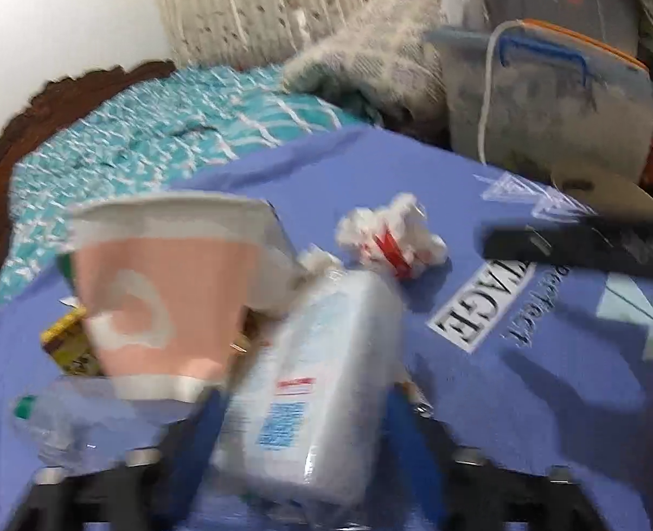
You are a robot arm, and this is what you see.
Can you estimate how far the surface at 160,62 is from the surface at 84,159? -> About 112.5cm.
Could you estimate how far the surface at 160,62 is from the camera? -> About 181.0cm.
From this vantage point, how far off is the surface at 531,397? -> About 15.8cm.
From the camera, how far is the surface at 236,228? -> About 12.8cm.
